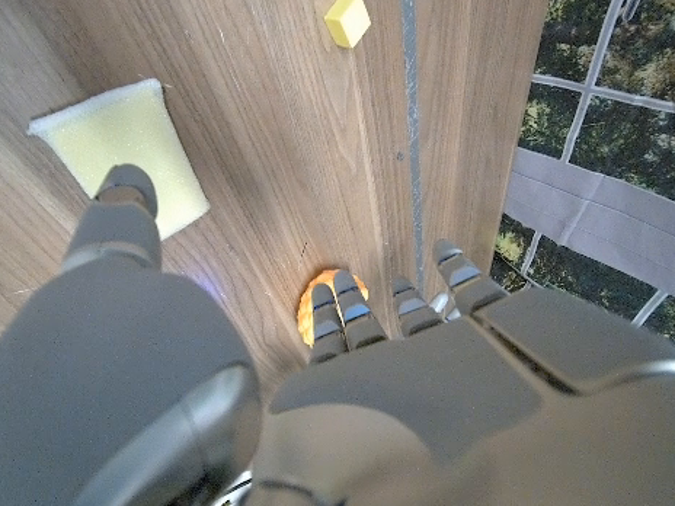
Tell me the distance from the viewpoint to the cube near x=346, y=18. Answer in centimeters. 27.0 centimeters.
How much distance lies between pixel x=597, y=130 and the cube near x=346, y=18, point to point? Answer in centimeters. 44.2 centimeters.
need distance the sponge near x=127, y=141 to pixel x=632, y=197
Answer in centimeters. 65.9 centimeters.
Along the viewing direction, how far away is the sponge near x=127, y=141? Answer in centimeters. 21.9 centimeters.
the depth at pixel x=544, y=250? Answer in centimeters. 69.3 centimeters.
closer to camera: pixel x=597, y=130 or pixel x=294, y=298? Pixel x=294, y=298.
